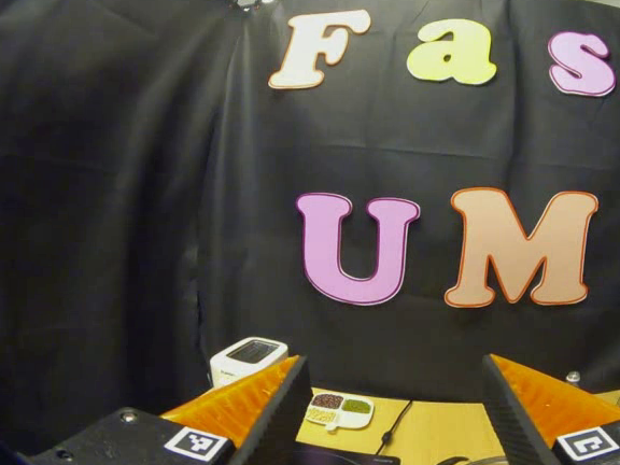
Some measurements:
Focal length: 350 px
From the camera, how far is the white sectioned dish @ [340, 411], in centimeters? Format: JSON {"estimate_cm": 72.3}
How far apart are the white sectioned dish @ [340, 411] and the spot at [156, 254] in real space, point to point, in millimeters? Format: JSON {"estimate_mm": 634}
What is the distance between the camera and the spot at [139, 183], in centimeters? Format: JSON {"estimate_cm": 76.5}
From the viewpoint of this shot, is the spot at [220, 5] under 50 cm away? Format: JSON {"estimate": false}
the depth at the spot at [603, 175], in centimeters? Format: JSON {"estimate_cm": 55.1}
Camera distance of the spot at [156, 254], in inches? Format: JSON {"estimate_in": 33.8}
